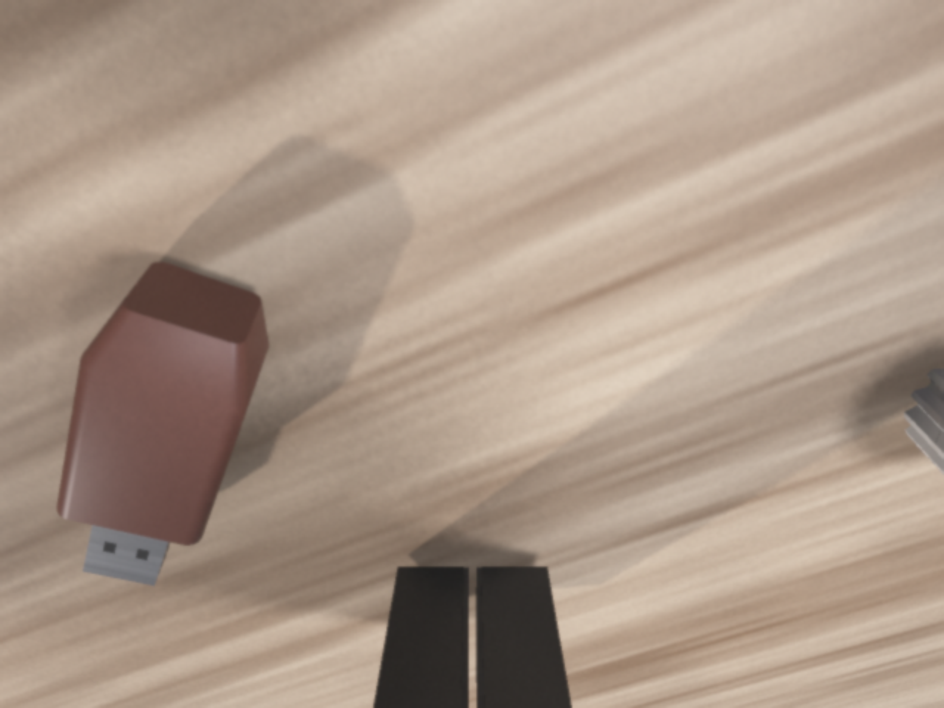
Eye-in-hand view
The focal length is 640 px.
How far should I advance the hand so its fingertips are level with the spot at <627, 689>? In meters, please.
About 0.015 meters
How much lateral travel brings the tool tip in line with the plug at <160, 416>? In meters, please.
0.029 meters left
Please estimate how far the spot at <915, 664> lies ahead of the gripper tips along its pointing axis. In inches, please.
About 0.7 inches
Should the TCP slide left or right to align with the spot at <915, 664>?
Right
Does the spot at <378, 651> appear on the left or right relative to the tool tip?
Left
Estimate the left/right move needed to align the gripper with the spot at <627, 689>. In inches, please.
1.1 inches right
